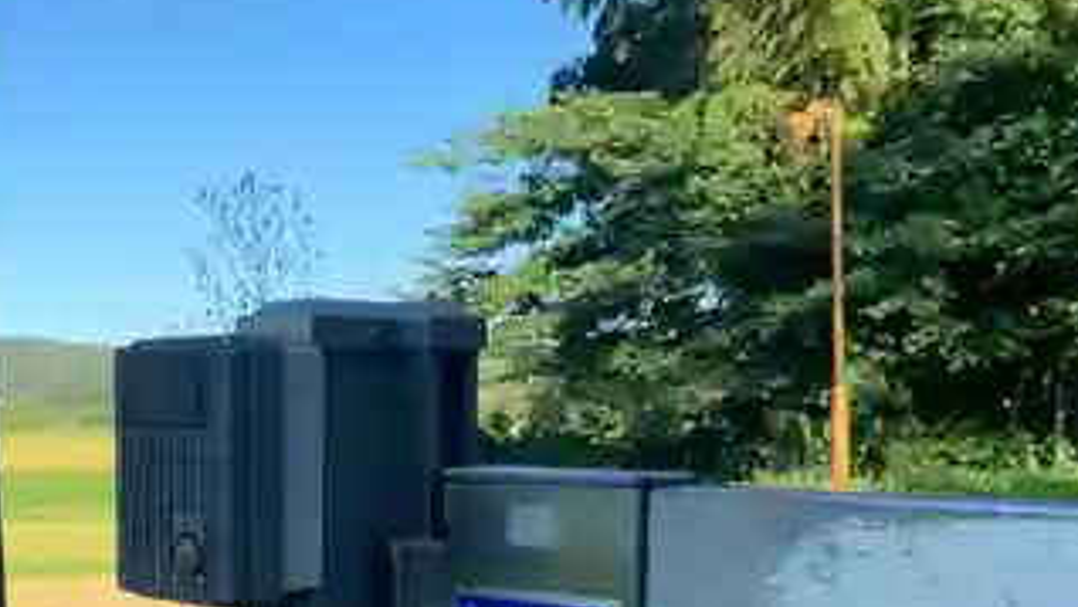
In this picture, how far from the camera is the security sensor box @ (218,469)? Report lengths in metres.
1.459 metres
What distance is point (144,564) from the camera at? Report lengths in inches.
59.5 inches
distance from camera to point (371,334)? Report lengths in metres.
1.535 metres
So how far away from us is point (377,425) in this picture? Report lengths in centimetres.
155.1 centimetres
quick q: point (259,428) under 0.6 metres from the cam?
Nope
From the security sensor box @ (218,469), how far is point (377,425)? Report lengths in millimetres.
142 millimetres
